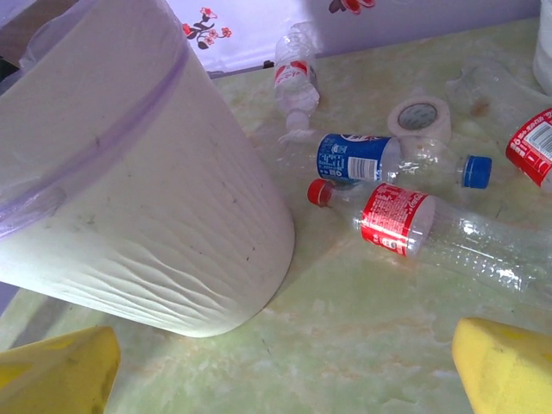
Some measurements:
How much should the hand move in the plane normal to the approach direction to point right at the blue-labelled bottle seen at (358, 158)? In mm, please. Right by 83mm, then down by 31mm
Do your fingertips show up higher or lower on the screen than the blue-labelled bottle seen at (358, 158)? Lower
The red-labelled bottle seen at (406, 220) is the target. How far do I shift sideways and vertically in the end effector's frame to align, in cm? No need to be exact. Right by 11cm, then down by 6cm
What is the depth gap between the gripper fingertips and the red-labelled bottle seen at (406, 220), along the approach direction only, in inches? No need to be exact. About 8in
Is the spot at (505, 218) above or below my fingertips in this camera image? Above
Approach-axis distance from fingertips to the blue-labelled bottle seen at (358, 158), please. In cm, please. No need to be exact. About 28cm
